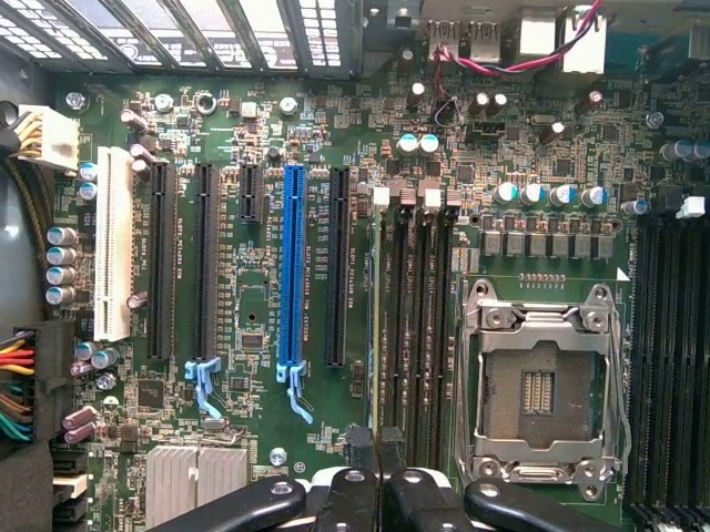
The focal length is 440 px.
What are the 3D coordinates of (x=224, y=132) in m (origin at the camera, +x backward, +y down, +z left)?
(-0.206, -0.066, 0.061)

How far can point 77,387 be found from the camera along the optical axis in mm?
208

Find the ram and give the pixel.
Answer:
[375, 311]

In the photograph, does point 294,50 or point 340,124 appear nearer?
point 294,50

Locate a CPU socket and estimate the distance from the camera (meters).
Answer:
[538,387], 0.205 meters

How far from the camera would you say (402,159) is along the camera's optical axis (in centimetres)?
20.6

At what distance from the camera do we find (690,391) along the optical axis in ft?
0.67

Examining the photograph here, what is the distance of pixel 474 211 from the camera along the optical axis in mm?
206

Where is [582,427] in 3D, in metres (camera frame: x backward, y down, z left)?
(-0.205, 0.074, -0.108)

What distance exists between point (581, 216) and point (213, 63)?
0.602 feet

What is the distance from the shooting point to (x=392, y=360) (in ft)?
0.68

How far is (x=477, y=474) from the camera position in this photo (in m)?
0.20

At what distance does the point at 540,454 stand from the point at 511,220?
111 millimetres

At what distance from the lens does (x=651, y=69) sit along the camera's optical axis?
0.20 m

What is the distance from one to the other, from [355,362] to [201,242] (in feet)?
0.30

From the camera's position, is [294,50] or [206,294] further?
[206,294]

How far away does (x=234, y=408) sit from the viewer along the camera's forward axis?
20.8 centimetres

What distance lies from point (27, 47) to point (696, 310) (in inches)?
12.60

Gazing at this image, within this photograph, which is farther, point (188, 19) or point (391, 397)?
point (391, 397)
